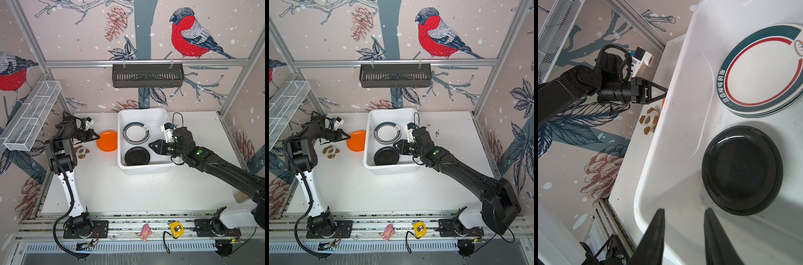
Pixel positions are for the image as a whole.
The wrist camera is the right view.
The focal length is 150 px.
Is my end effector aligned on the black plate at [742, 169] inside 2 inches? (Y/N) N
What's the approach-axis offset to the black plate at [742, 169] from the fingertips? 6 inches
